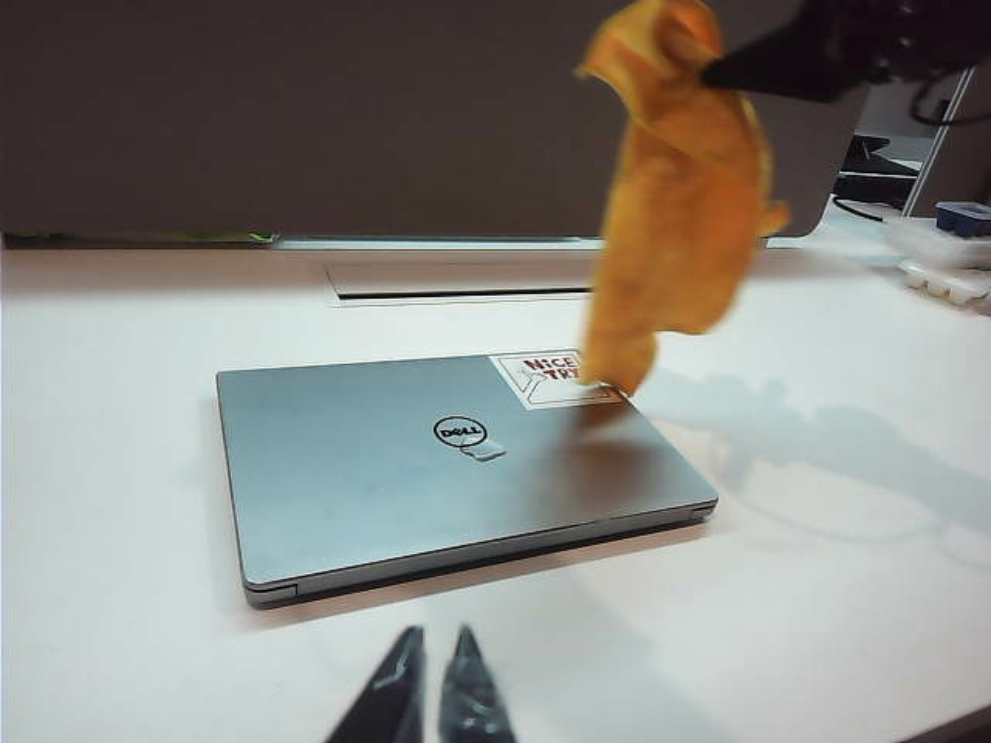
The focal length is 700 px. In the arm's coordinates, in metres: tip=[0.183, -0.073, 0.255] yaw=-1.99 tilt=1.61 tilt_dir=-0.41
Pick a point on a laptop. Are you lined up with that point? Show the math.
Laptop: pixel (380, 472)
Spot straight below the gripper: below the image
Gap right in the image ~ -0.055 m
Gap up in the image ~ 0.323 m
Image right, in the arm's axes = (cos(yaw), sin(yaw)) = (cos(-1.99), sin(-1.99)) = (-0.407, -0.913)
Image up, in the arm's axes = (-sin(yaw), cos(yaw)) = (0.913, -0.407)
Move = gap right * image right + gap up * image up = -0.055 * (-0.407, -0.913) + 0.323 * (0.913, -0.407) = (0.317, -0.081) m
Goal = tip + move = (0.183, -0.073) + (0.317, -0.081) = (0.500, -0.154) m
Length of the move = sqrt(0.317**2 + (-0.081)**2) = 0.327 m
Lined up (within 0.02 m)? 0.327 >= 0.02, so no
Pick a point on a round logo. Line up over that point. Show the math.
Round logo: pixel (459, 432)
Spot straight below the gripper: below the image
Gap right in the image ~ -0.008 m
Gap up in the image ~ 0.383 m
Image right, in the arm's axes = (cos(yaw), sin(yaw)) = (cos(-1.99), sin(-1.99)) = (-0.407, -0.913)
Image up, in the arm's axes = (-sin(yaw), cos(yaw)) = (0.913, -0.407)
Move = gap right * image right + gap up * image up = -0.008 * (-0.407, -0.913) + 0.383 * (0.913, -0.407) = (0.353, -0.149) m
Goal = tip + move = (0.183, -0.073) + (0.353, -0.149) = (0.536, -0.222) m
Length of the move = sqrt(0.353**2 + (-0.149)**2) = 0.383 m
Lined up before the move (within 0.02 m)? 0.383 >= 0.02, so no
